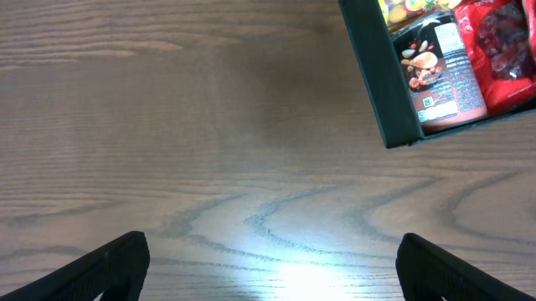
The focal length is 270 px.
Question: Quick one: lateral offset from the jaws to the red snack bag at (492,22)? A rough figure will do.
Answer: 21 cm to the right

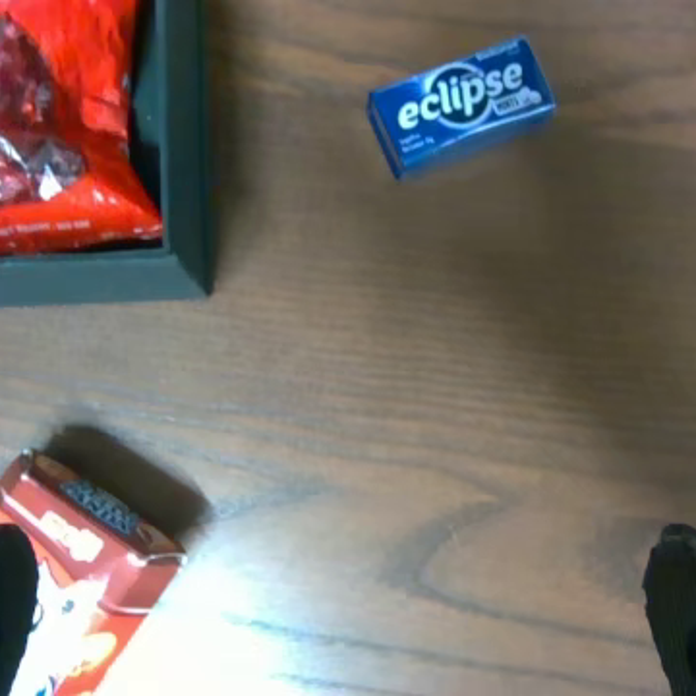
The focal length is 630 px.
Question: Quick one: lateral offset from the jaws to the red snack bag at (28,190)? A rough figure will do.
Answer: 12 cm to the left

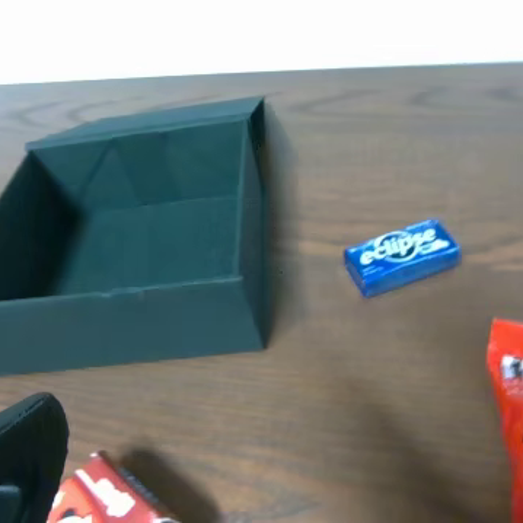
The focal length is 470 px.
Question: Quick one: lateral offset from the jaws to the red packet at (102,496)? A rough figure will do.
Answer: 9 cm to the left

